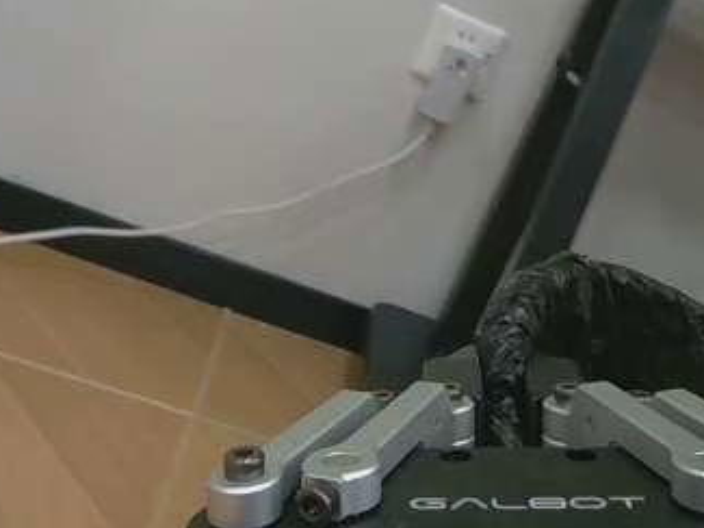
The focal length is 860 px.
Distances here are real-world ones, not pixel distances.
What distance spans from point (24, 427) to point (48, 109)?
1.285 feet

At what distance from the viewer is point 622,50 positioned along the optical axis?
701 mm

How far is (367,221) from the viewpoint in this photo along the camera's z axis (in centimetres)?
103.8

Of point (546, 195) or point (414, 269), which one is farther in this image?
point (414, 269)

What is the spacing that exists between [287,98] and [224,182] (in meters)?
0.126

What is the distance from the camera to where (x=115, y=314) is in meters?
0.975

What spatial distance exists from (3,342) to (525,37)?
62.7 centimetres

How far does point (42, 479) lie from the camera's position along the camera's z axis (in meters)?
0.720

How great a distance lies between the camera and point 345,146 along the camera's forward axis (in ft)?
3.290

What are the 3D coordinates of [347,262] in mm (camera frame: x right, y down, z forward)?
(-4, -3, 1058)

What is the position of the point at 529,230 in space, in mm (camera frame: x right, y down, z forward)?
(156, -29, 738)

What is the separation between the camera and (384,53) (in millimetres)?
960

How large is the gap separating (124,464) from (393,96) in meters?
0.481

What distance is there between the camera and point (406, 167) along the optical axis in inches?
39.78

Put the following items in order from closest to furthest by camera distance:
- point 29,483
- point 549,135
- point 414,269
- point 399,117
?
point 29,483
point 549,135
point 399,117
point 414,269

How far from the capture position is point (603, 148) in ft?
2.348

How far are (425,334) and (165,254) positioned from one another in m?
0.323

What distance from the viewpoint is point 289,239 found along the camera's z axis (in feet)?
3.438

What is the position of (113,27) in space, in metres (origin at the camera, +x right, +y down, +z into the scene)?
(-0.261, -0.263, 0.958)

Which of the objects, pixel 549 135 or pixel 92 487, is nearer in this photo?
pixel 92 487

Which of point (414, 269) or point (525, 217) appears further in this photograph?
point (414, 269)

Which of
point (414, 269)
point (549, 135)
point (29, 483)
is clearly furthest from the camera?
point (414, 269)

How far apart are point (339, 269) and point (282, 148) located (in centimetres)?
16.6
